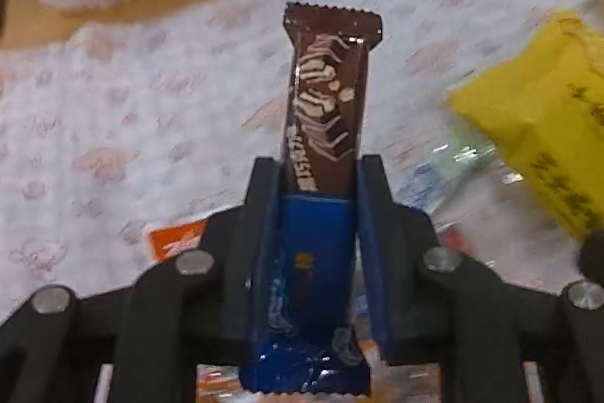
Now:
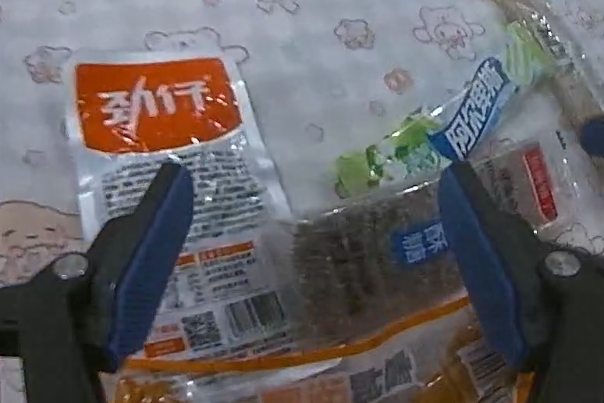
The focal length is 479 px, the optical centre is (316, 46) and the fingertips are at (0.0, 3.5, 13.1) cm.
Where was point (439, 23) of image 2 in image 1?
[390, 144]
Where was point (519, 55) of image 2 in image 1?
[453, 152]
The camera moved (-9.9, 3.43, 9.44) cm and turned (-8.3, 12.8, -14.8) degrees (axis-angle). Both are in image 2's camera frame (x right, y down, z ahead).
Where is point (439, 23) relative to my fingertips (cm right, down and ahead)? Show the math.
Match in image 1: (390, 144)
Lens distortion: small
With the camera's turn undone = (390, 144) rotated by (8.3, -12.8, 14.8) degrees = (265, 75)
Shift in x = 265 - 439 = -174 px
Pixels from centre = 265 - 316 = -51 px
Depth = (focal length · move right - pixels from centre · move ahead) / shift = (479 · (-9.9) - (-51) · 9.44) / (-174) = (-4742.1 - (-481.44)) / (-174) = -4260.66 / (-174) = 24.5 cm
Right of the camera = (x - centre x) · depth / focal length = (439 - 316) · 24.5 / 479 = 6.3 cm
Down from the camera = (y - centre y) · depth / focal length = (23 - 46) · 24.5 / 479 = -1.2 cm
From the fingertips = (right, down, depth) - fingertips = (6.3, -1.2, 24.5) - (0.0, 3.5, 13.1) = (6.3, -4.7, 11.4) cm
Between the fingers? no
